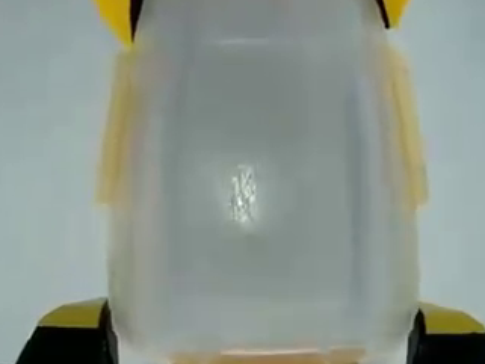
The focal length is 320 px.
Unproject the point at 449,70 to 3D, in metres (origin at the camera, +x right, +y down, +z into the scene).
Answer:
(0.150, -0.080, 0.187)

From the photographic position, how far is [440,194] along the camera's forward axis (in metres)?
0.170

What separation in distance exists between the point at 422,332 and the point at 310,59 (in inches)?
5.78

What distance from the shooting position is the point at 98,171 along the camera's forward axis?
18.4 cm

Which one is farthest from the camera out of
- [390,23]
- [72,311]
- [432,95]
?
[432,95]

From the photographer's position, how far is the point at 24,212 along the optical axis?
7.14 inches

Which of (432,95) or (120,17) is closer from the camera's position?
(120,17)

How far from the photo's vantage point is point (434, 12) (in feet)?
0.653

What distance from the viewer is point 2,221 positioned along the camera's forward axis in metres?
0.181

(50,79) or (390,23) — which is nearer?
(390,23)

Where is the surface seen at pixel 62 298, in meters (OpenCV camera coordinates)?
(-0.113, 0.074, 0.168)

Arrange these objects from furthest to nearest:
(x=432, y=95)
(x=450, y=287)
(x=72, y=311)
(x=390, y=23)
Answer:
(x=432, y=95) > (x=450, y=287) > (x=390, y=23) > (x=72, y=311)

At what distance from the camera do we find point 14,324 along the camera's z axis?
0.165 m

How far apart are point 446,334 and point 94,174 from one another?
7.66 inches

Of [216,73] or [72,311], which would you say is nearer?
[72,311]

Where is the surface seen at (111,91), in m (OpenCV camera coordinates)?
(-0.088, -0.060, 0.195)

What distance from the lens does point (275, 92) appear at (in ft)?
0.549

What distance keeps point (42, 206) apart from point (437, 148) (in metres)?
0.258

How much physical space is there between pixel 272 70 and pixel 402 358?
0.185m

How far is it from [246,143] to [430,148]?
4.56 inches

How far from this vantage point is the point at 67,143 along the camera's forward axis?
7.46 inches

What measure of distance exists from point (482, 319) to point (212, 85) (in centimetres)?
22.6

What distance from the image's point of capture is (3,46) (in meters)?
0.216
